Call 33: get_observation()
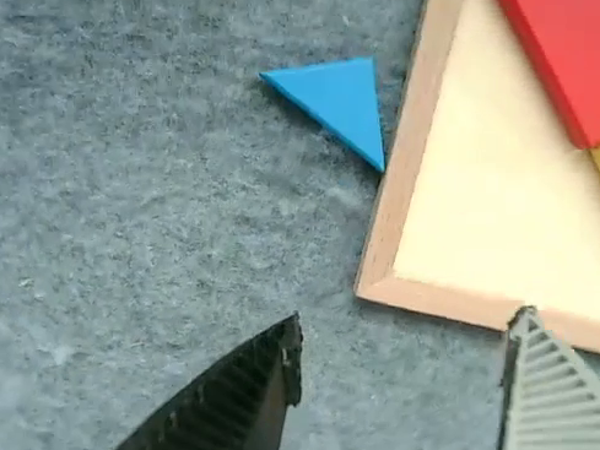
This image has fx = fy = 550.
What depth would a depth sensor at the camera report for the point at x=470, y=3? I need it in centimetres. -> 16.7 centimetres
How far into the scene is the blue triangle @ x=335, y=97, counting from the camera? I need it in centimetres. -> 16.8 centimetres
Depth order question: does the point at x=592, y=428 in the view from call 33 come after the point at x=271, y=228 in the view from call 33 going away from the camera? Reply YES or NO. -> NO
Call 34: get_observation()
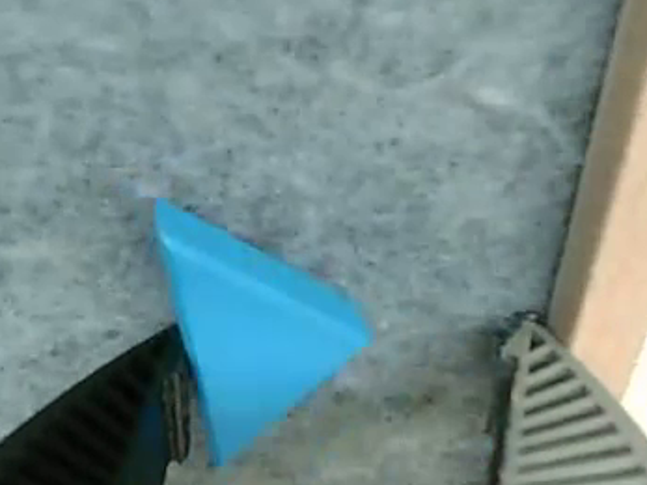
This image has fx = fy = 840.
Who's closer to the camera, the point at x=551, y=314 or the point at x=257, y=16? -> the point at x=257, y=16
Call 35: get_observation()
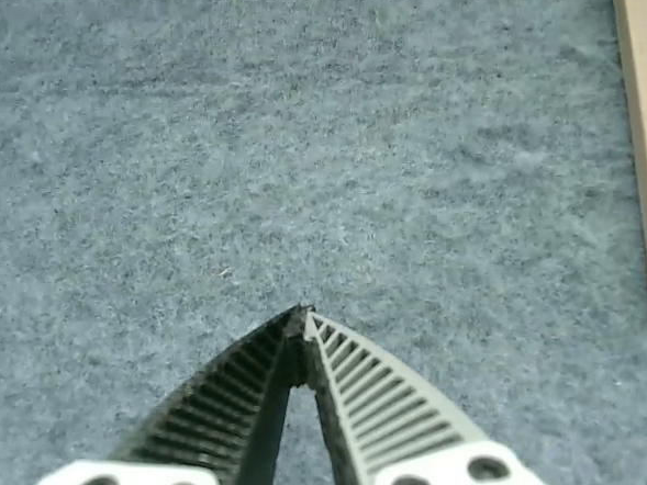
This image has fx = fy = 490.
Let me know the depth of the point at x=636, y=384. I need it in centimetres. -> 13.3 centimetres
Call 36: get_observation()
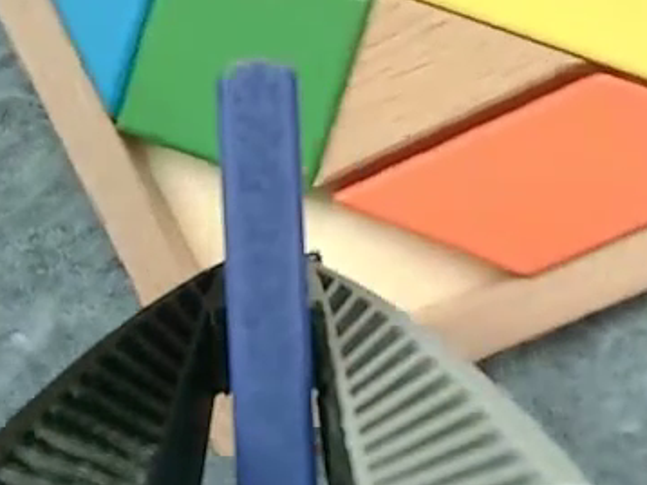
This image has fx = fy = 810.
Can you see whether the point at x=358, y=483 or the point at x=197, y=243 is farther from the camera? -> the point at x=197, y=243
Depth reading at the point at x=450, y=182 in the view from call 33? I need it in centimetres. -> 17.5 centimetres
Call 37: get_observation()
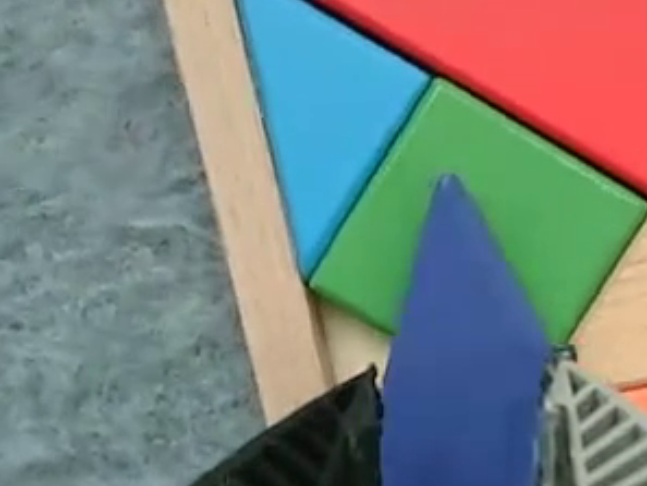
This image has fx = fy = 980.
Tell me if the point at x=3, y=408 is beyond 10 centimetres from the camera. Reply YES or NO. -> YES
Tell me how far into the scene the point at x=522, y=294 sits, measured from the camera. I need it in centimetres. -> 12.7 centimetres
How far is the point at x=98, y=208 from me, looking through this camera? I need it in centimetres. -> 15.7 centimetres
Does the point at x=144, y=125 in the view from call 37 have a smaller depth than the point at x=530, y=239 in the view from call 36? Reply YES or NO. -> NO
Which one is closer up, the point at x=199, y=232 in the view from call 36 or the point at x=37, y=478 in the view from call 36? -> the point at x=37, y=478 in the view from call 36
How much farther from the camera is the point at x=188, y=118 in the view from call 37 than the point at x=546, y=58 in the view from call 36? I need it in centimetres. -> 2.5 centimetres
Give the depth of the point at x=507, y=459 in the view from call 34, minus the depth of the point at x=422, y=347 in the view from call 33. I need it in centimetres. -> -9.1 centimetres
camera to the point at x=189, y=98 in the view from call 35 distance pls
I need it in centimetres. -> 19.4 centimetres
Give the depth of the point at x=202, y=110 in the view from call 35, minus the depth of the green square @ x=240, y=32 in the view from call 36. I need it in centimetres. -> 5.8 centimetres
